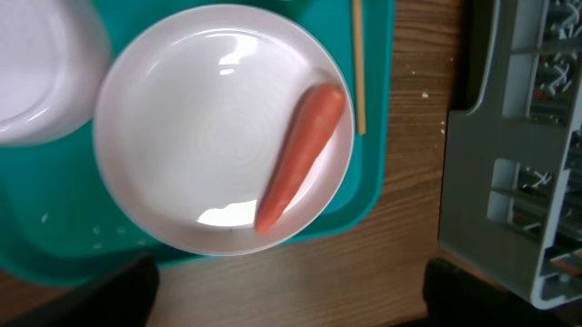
- Which of the teal tray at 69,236 and the white bowl at 209,80 sits nearer to my fingertips? Tell me briefly.
- The white bowl is the closer one.
